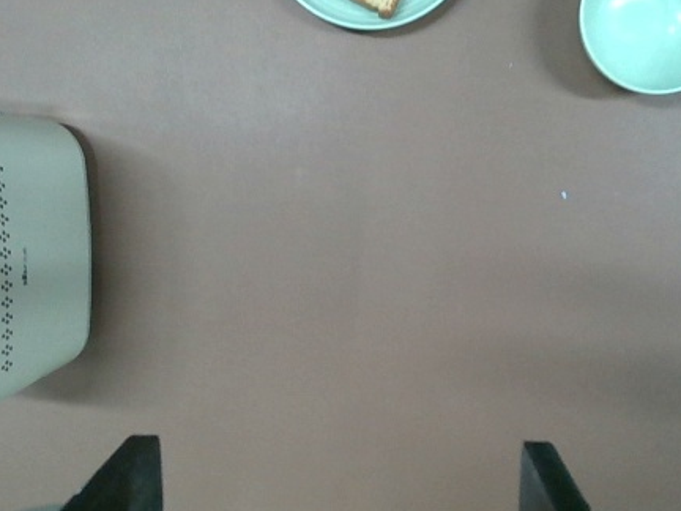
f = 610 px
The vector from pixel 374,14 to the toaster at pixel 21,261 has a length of 14.7 inches.
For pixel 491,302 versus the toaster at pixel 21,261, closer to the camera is the toaster at pixel 21,261.
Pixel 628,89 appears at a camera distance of 21.8 inches.
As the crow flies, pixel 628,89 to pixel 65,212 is 21.1 inches.
